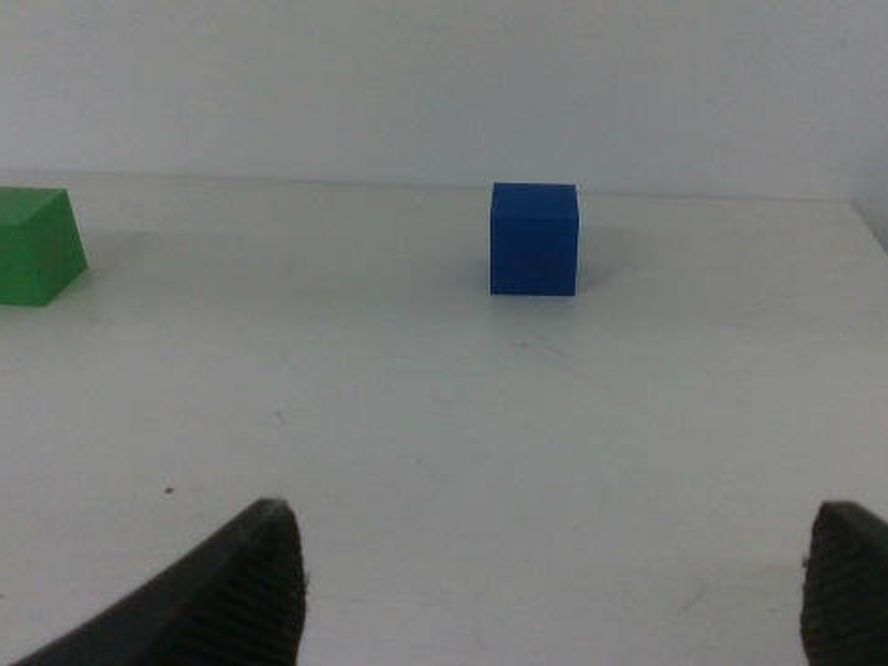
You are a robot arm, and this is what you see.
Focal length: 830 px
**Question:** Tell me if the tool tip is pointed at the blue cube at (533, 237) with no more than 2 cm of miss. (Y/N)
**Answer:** N.

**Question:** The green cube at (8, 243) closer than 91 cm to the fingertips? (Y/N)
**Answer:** Y.

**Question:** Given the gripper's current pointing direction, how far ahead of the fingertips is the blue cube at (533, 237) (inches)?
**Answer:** About 14.3 in.

